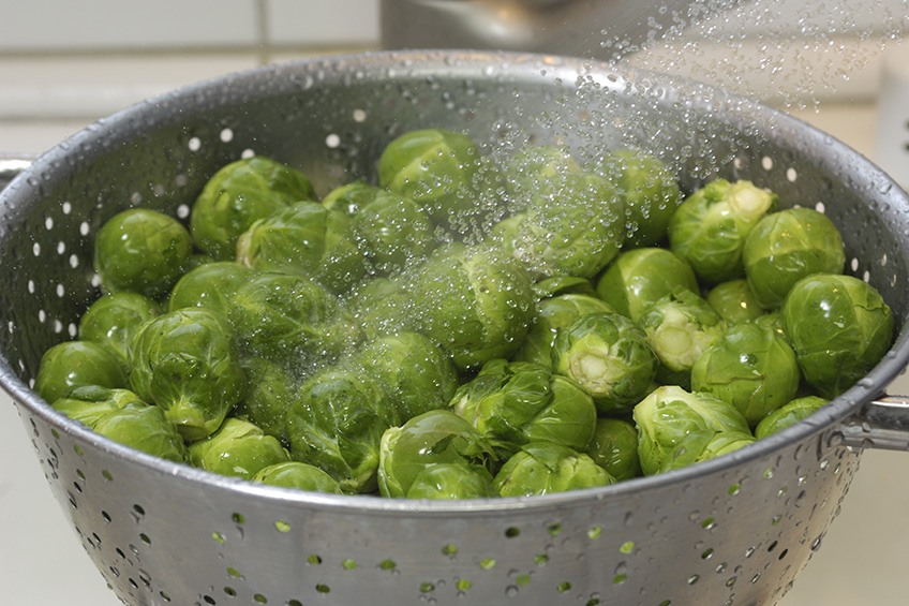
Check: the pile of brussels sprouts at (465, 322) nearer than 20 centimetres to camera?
No

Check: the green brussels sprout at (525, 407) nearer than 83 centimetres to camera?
Yes

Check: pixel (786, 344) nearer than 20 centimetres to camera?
No

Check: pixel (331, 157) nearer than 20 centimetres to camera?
No

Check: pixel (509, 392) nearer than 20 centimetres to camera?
No

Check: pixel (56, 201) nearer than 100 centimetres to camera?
Yes

